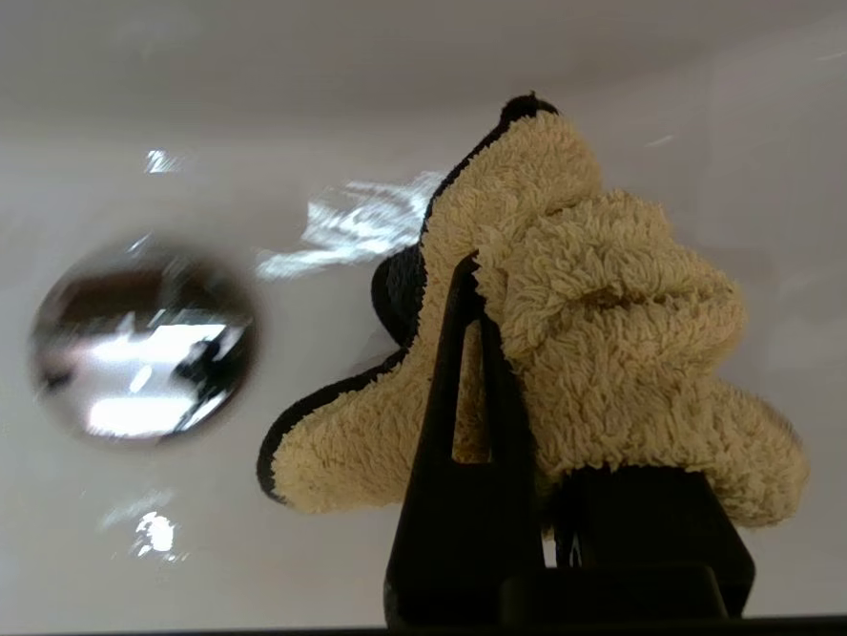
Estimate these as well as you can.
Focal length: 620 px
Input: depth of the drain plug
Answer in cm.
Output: 20.7 centimeters
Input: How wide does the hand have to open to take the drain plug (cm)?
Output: 7.3 centimeters
